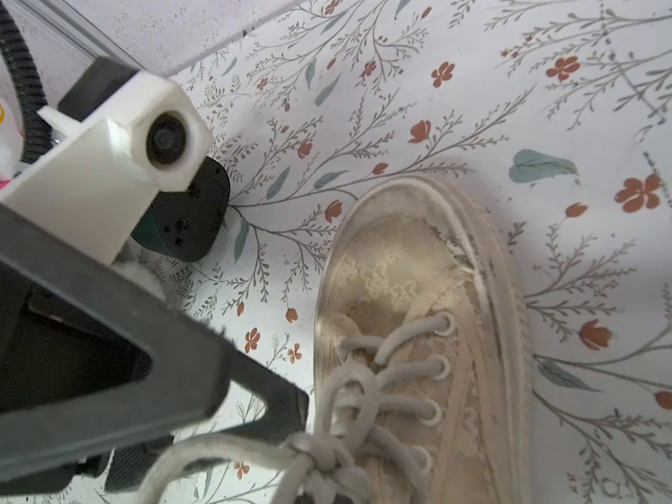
Operator: Is the spot at x=464, y=65 more than 200 millimetres from where the picture was taken? (yes/no)
Robot: Yes
Operator: what's the real distance the spot at x=402, y=259 to the shoe near x=450, y=438
Robot: Around 77 millimetres, point to point.
